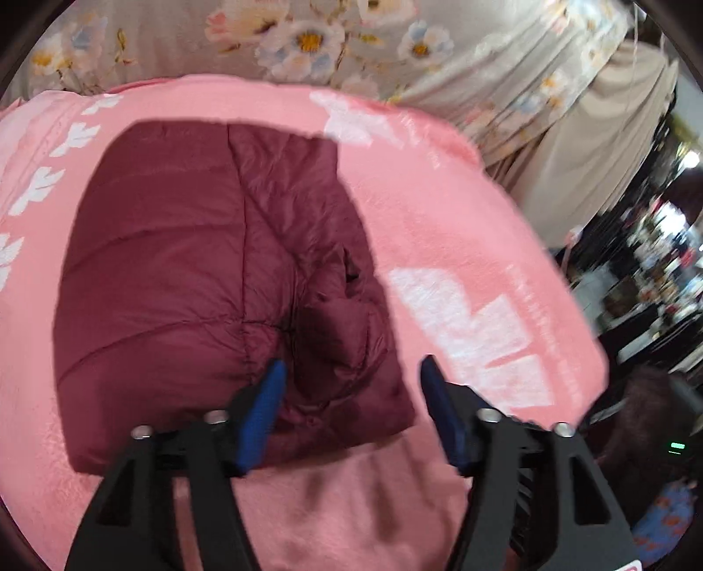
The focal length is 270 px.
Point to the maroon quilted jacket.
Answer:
(211, 281)

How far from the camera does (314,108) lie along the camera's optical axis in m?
0.517

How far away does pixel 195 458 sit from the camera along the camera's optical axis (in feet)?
0.167

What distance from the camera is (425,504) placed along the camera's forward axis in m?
0.168

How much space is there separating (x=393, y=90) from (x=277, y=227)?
2.461 feet

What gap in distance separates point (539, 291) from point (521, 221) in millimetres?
307

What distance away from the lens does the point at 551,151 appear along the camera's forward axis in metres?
0.660

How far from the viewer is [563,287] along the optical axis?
0.524m

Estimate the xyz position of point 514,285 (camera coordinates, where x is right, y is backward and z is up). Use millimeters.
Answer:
(277, -408, 14)

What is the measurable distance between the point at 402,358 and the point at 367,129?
0.542 metres

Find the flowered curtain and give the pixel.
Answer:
(307, 39)

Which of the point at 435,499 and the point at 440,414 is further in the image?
the point at 435,499

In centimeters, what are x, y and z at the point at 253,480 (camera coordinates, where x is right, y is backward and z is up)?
(-6.7, -14.2, -12.7)

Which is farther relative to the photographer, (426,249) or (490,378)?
(426,249)

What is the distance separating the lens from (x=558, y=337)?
0.384 m

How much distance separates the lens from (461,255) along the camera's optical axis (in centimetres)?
38.2

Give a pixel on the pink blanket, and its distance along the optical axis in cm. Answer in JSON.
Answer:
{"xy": [462, 229], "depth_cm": 43.9}

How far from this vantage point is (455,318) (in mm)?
302

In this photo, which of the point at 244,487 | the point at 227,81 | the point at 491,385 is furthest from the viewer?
the point at 227,81

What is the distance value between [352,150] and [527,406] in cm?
49.9
